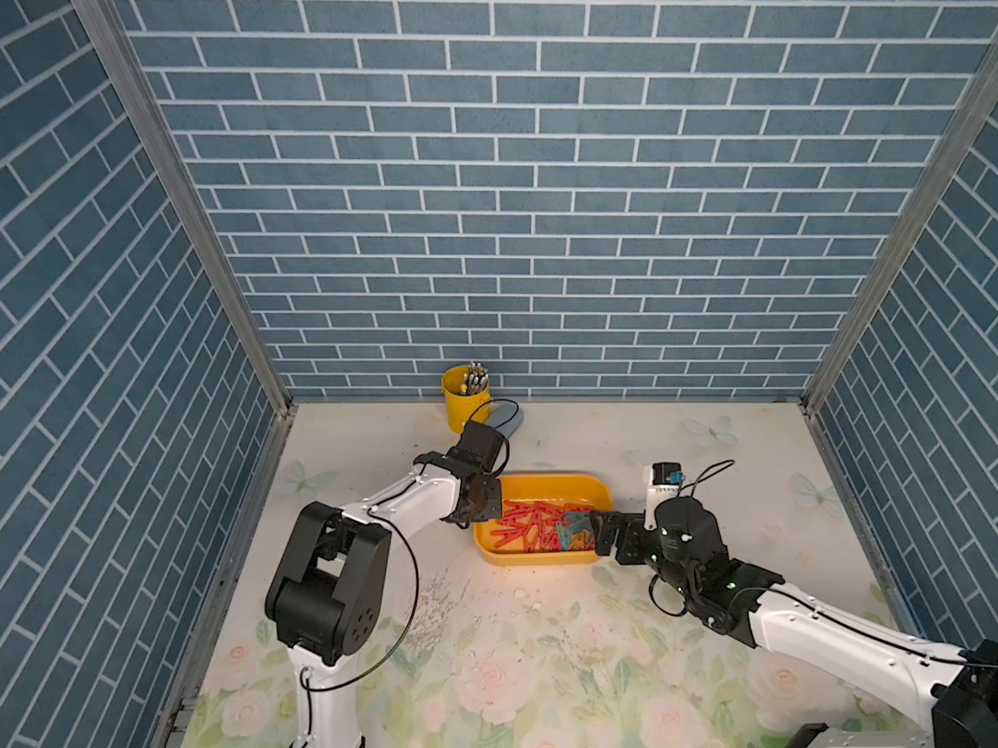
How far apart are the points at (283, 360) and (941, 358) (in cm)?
121.4
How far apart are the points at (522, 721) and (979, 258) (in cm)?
95.3
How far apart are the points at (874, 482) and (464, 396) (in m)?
0.803
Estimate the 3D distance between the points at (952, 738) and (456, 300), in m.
0.940
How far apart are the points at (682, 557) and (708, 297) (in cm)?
61.3
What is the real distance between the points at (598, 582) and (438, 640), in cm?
28.3
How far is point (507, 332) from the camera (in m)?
1.134
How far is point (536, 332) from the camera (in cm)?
113.7
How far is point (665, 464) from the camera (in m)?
0.742
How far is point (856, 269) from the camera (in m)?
1.030
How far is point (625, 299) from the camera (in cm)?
106.8
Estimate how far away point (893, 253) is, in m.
0.976
